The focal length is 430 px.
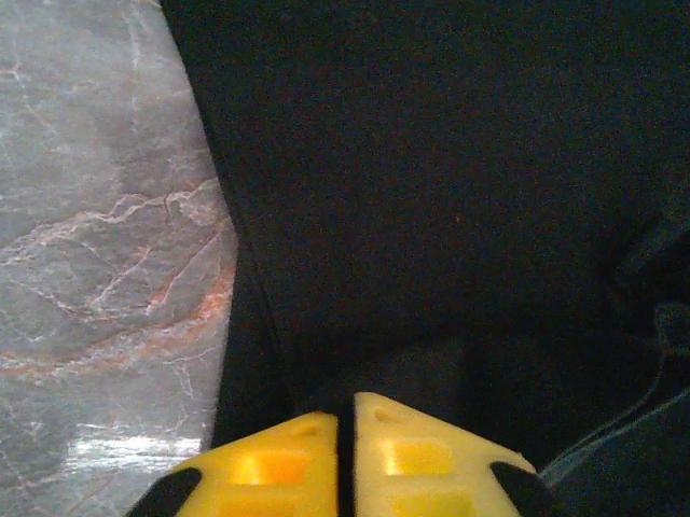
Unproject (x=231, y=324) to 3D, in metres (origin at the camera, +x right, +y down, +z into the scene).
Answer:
(-0.033, 0.020, 0.130)

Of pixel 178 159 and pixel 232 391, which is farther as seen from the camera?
pixel 232 391

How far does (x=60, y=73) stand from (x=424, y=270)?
4.64 inches

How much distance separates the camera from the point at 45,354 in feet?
0.37

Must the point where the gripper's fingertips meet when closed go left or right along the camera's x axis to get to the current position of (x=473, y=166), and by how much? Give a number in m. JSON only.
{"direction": "right", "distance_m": 0.045}

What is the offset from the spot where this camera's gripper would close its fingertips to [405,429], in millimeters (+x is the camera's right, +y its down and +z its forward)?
(10, -5, -19)

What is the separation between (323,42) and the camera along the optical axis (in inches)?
4.75

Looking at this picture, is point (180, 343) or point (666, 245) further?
point (666, 245)

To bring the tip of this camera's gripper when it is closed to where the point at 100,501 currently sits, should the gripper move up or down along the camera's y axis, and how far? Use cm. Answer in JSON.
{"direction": "down", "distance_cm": 4.0}

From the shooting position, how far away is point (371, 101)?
0.426 ft

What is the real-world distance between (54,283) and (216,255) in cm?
4.2

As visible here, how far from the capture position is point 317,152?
127 mm

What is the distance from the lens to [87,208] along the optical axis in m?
0.11

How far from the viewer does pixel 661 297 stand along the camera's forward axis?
7.10 inches

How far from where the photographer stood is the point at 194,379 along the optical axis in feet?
0.43

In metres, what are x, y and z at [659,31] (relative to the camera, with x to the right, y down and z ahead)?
(0.123, -0.088, 0.162)

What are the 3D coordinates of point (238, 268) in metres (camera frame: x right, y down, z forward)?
(-0.030, 0.003, 0.127)

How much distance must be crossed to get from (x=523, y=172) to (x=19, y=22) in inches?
6.01

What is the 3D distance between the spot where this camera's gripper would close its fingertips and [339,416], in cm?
1.3

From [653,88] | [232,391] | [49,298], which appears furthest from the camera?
[653,88]

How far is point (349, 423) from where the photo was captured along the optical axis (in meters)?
0.08

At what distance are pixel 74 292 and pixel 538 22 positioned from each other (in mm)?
169

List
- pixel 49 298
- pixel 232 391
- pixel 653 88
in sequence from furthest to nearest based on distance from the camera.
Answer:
1. pixel 653 88
2. pixel 232 391
3. pixel 49 298

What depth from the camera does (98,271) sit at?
0.371 ft

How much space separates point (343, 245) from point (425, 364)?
0.06 m

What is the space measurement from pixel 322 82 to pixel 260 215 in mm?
43
